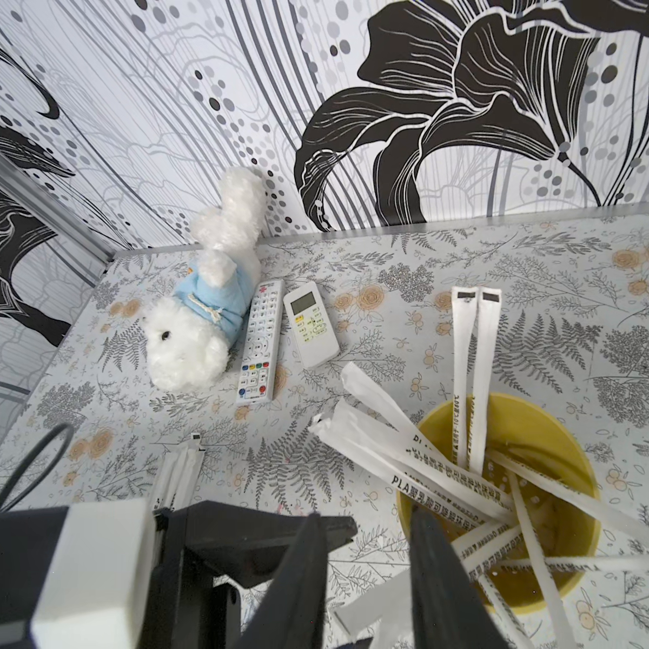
1. to reach the long white remote at column 256, row 382 do the jaws go right? (yes/no)
No
2. My fingers vs the white plush toy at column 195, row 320: how far apart, left to right? No need to be exact.
Probably 23 centimetres to the left.
3. How far ahead of the fingertips is the white plush toy, measured along the gripper's pointing direction? No need to be exact.
36 centimetres forward.
4. how far do the fingers have to go forward to get to the long white remote at column 256, row 382
No need to be exact.
The long white remote at column 256, row 382 is 33 centimetres ahead.
